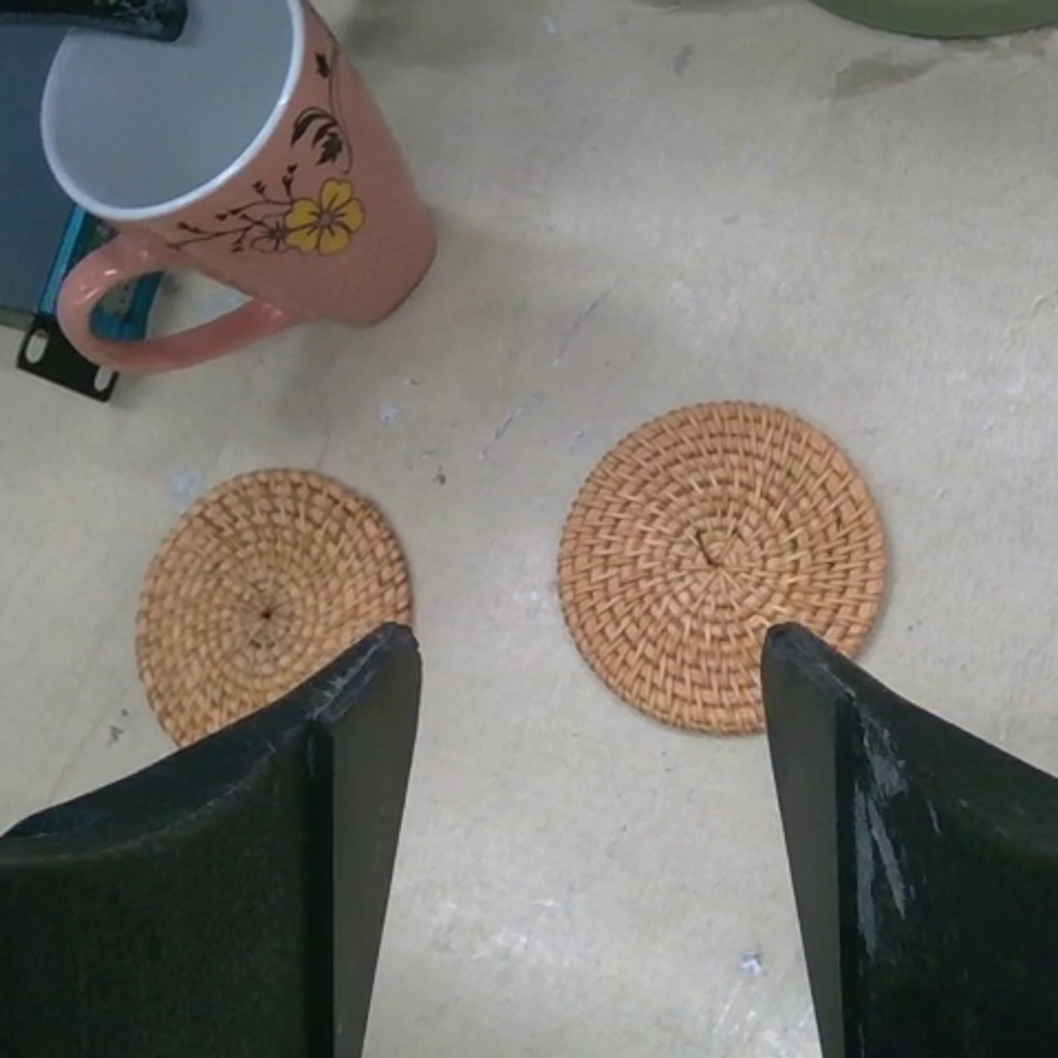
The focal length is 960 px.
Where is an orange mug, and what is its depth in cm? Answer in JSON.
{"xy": [228, 98], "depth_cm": 29.1}
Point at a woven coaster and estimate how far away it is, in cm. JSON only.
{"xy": [721, 534], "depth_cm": 29.0}
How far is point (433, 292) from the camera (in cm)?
33.6
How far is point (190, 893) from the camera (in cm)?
6.9
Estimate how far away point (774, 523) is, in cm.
28.6
